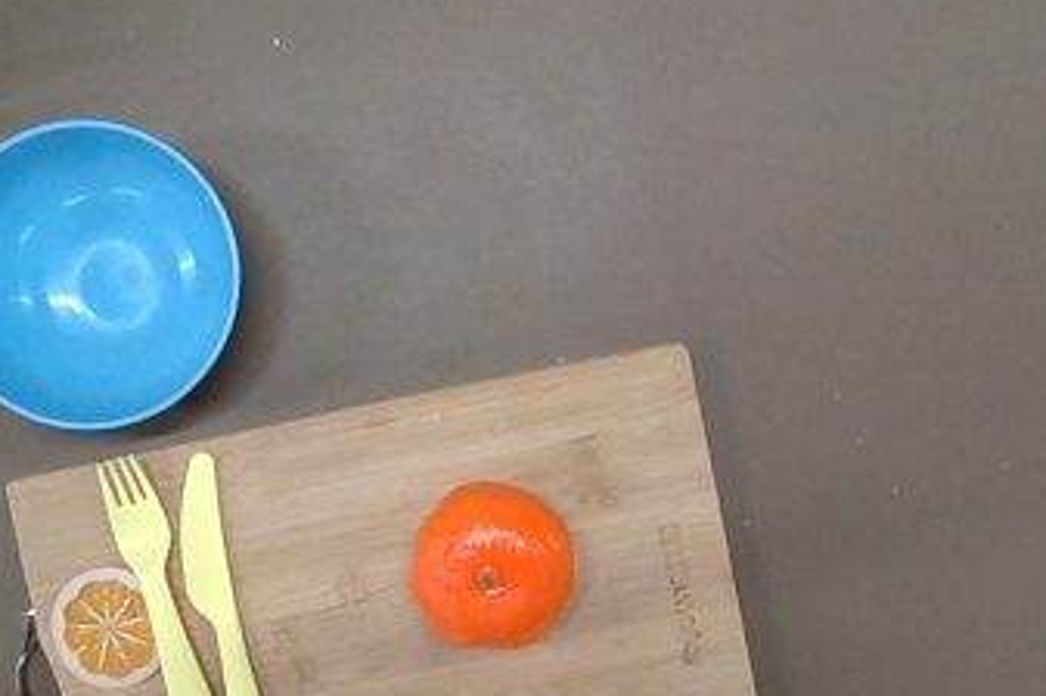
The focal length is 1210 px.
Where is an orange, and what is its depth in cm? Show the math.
Pixel: (498, 551)
Endpoints: (493, 483), (493, 644)
Apparent size = 644 - 483 = 161 px
True size: about 7.0 cm
Depth = focal length * true size / apparent size = 1210 * 7.0 / 161 = 52.6 cm
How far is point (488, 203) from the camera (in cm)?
57.6
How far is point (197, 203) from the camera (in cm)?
53.5
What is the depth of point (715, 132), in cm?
57.7
